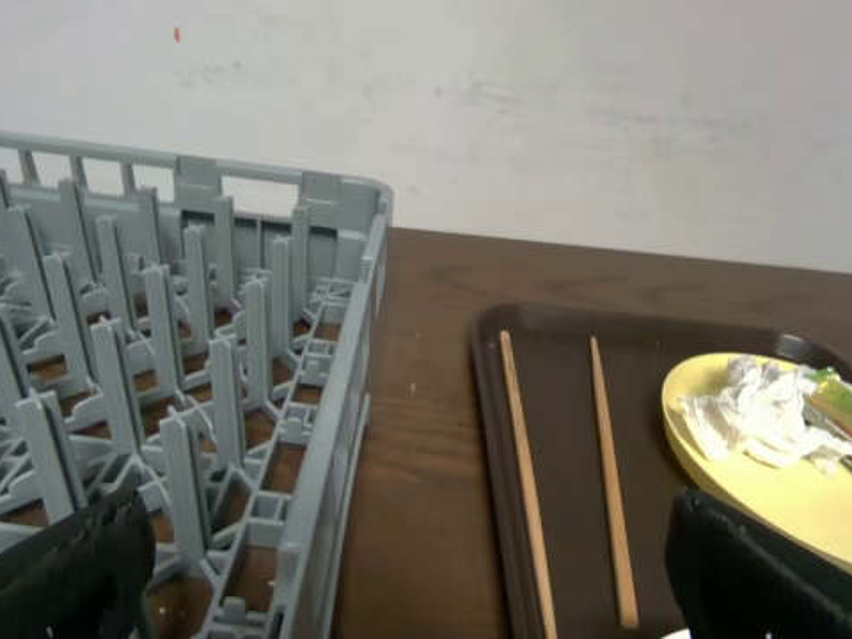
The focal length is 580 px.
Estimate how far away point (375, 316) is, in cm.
34.5
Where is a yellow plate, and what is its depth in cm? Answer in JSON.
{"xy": [820, 508], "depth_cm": 32.8}
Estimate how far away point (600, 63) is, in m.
0.531
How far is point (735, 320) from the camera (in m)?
0.519
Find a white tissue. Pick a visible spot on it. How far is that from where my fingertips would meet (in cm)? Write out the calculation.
Where the fingertips would meet: at (399, 525), depth ≈ 9.5 cm
White tissue: at (746, 419), depth ≈ 33.9 cm
Ahead = object depth − fingertip depth = 33.9 − 9.5 = 24.4 cm
Right of the fingertips ≈ 20.3 cm
Down from the fingertips ≈ 2.5 cm
Distance = √(ahead² + right² + down²) = √(24.4² + 20.3² + 2.5²) = 31.8 cm
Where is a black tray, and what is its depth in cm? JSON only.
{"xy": [643, 343], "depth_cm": 46.4}
